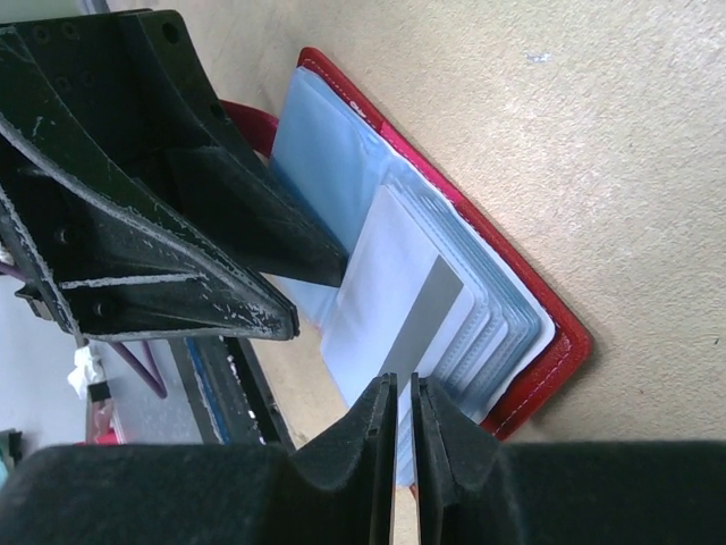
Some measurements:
If I'm looking through this camera, how far away is the point at (172, 245) (mm)? No need to be exact.

164 mm

I'd like the distance from the camera to the point at (137, 327). (in mm) No need to be exact.

187 mm

For this image, determine the depth of the point at (388, 76). (in mm) No need to be exact.

169 mm

